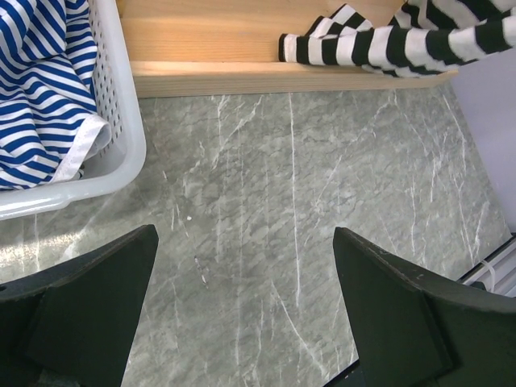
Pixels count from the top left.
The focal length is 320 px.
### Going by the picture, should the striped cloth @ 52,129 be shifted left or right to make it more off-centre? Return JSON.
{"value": "left"}

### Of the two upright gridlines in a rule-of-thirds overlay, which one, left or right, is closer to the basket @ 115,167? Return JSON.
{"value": "left"}

